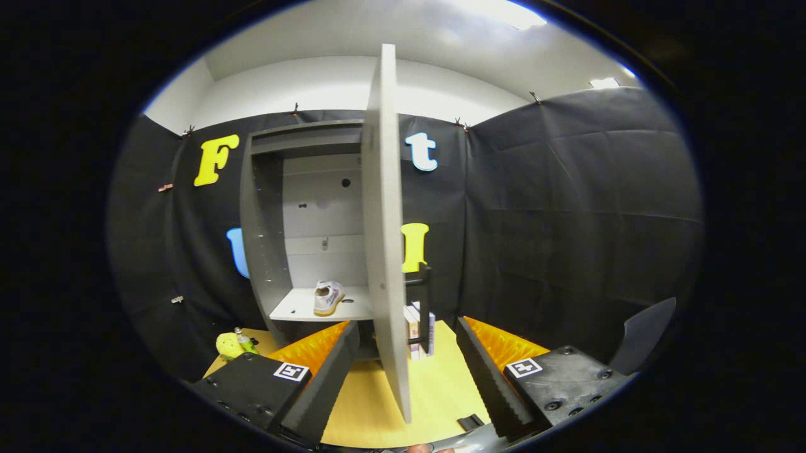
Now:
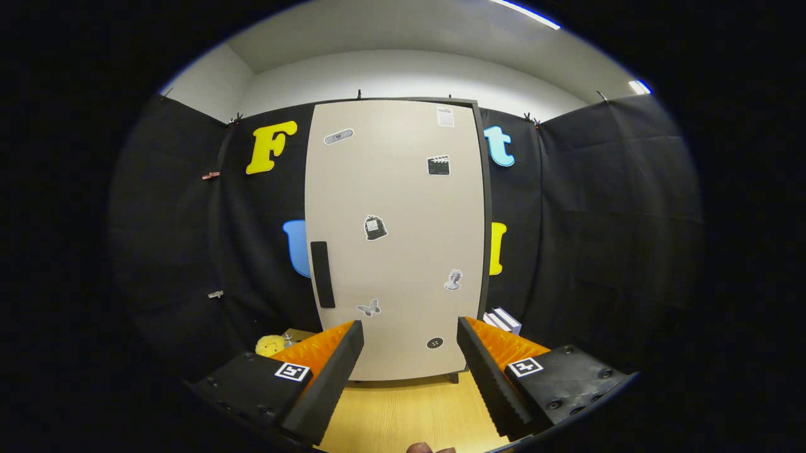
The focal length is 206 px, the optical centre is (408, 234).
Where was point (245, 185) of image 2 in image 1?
[194, 196]
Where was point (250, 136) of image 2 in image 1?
[199, 149]
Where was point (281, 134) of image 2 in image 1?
[224, 148]
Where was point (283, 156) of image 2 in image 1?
[226, 169]
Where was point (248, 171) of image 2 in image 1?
[196, 183]
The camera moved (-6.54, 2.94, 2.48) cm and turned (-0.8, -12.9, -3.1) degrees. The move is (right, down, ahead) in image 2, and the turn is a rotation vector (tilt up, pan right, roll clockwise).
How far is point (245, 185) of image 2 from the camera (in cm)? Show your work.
Match in image 1: (194, 196)
Lens distortion: too large to triangulate
Depth ≈ 80.1 cm
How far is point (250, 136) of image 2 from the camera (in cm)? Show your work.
Match in image 1: (199, 149)
Lens distortion: too large to triangulate
Depth ≈ 76.6 cm
